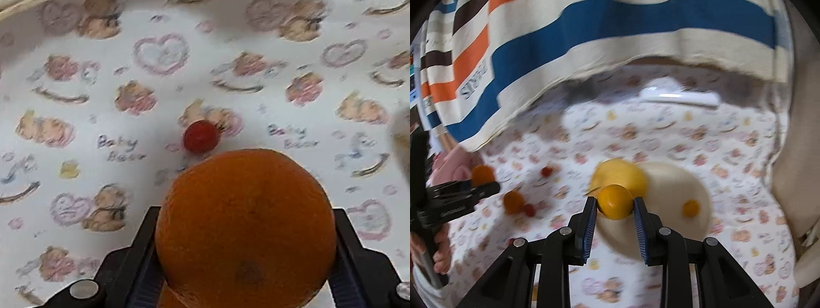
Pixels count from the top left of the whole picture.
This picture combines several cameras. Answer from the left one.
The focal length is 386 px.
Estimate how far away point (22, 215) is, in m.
0.222
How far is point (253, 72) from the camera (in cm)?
27.6
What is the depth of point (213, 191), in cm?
9.5
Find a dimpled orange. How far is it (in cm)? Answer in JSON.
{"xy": [245, 237], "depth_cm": 9.1}
